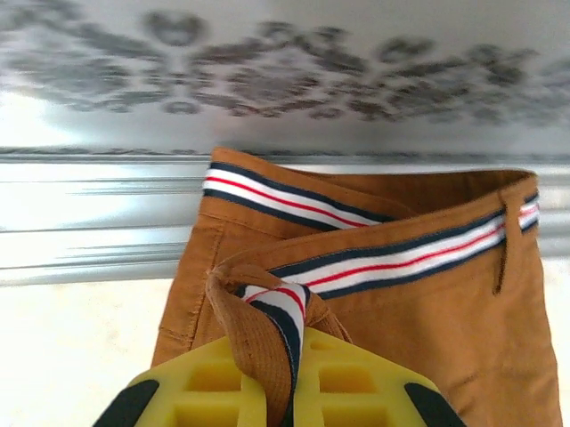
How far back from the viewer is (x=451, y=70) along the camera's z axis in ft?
0.367

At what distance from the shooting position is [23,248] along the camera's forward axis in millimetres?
162

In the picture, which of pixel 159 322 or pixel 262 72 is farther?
pixel 159 322

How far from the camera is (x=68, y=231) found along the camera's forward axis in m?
0.166

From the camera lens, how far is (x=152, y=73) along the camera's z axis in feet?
0.347

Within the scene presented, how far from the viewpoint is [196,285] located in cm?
16.8

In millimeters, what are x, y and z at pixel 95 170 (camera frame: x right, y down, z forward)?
(-92, -23, 174)

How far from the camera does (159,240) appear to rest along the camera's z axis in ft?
0.579

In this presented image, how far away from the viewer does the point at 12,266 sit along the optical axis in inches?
6.31

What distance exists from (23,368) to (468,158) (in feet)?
0.958

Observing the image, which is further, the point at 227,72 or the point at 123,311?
the point at 123,311

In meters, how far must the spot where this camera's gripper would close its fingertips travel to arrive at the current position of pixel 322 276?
0.084

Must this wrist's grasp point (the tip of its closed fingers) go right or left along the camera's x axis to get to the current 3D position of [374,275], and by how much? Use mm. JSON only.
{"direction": "right", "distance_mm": 49}

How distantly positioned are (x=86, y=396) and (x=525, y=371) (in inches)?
9.37

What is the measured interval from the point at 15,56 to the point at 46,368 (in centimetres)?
13.5

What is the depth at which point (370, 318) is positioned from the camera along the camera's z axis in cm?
18.1

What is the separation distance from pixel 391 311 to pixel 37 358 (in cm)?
17.1

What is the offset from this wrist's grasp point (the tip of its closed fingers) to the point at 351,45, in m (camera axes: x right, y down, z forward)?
(0.019, -0.081, 0.001)

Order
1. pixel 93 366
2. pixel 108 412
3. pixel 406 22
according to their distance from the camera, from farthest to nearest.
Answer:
1. pixel 93 366
2. pixel 406 22
3. pixel 108 412

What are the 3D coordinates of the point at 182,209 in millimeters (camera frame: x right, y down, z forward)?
(-50, -4, 182)

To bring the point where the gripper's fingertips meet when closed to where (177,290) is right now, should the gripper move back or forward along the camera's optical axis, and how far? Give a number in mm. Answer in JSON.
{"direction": "forward", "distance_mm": 74}

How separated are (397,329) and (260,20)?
6.31 inches

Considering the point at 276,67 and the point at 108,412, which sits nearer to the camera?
the point at 108,412

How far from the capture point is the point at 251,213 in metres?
0.186

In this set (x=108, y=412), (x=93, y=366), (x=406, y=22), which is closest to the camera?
(x=108, y=412)

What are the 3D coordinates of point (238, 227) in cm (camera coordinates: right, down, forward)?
(-2.1, 0.6, 18.3)
